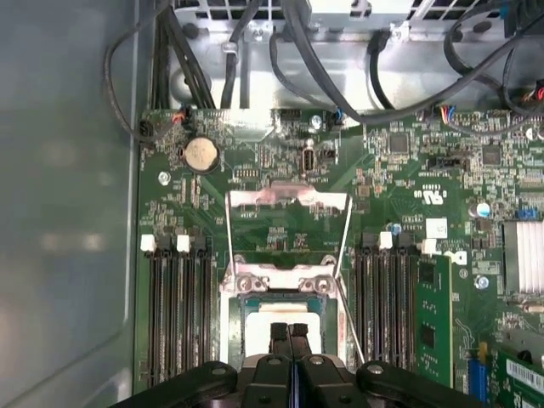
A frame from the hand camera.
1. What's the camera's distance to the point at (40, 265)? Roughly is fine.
I'd say 12 cm.
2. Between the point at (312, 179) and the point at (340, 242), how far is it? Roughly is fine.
That's roughly 4 cm.
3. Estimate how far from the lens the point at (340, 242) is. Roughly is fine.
Close to 21 cm.
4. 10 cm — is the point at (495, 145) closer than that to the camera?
no
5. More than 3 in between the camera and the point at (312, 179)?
yes
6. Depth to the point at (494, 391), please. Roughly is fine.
It's 18 cm away.
